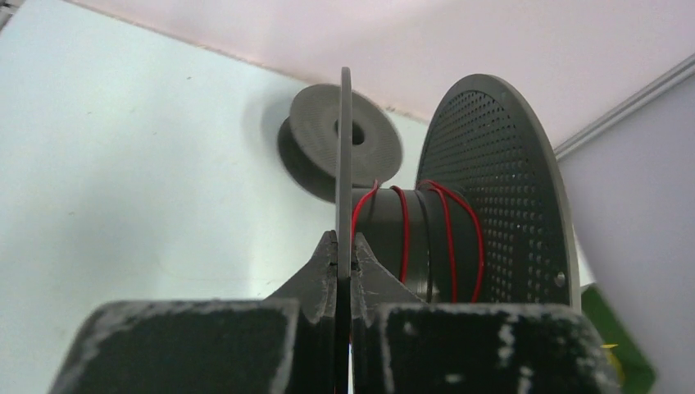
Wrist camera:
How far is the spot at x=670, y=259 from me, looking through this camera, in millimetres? approx. 713 mm
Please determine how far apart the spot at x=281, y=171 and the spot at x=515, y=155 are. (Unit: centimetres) approx. 44.2 cm
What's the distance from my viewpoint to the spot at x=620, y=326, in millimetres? approx. 645 mm
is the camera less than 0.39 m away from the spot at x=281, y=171 no
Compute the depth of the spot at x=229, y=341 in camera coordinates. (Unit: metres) approx. 0.032 m
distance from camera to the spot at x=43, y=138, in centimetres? approx. 40.6 cm
